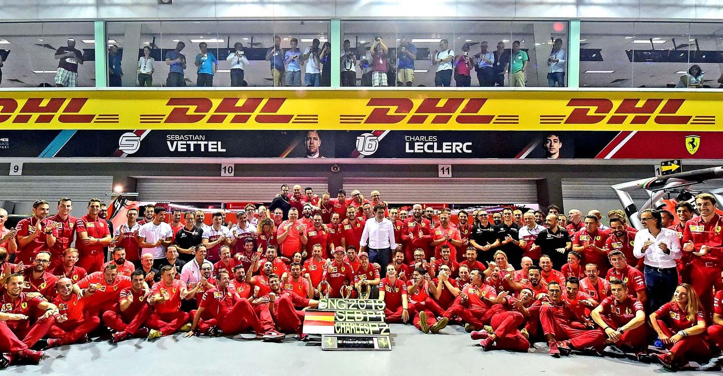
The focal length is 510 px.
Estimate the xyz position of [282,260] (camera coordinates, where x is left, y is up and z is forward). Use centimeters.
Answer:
(133, -120, 851)

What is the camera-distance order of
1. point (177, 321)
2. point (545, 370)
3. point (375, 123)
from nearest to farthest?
point (545, 370) < point (177, 321) < point (375, 123)

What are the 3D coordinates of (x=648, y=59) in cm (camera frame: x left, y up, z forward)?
(-734, 331, 1351)

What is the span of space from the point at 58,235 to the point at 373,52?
8604 mm

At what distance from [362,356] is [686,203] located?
4786mm

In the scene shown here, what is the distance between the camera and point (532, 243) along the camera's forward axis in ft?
29.7

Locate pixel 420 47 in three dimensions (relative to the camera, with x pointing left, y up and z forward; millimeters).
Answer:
(-1509, 3646, 13305)

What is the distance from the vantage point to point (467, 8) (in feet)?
42.4

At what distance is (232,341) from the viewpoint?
22.4ft

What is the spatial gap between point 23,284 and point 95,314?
114 centimetres

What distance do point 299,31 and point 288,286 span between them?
7.75 m

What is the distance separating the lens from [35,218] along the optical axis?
22.4ft

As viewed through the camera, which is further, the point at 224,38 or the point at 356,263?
the point at 224,38

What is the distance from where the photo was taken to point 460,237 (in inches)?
377

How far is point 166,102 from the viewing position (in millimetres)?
12541

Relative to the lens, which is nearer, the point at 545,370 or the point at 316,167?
the point at 545,370

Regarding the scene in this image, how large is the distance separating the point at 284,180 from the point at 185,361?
777 cm

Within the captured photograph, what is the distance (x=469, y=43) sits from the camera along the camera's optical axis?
43.9ft

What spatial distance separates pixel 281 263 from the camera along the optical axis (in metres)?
8.35

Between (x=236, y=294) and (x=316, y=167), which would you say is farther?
(x=316, y=167)

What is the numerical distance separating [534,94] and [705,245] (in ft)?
23.6

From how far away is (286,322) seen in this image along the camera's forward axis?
285 inches

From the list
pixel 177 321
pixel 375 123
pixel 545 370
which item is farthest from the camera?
pixel 375 123
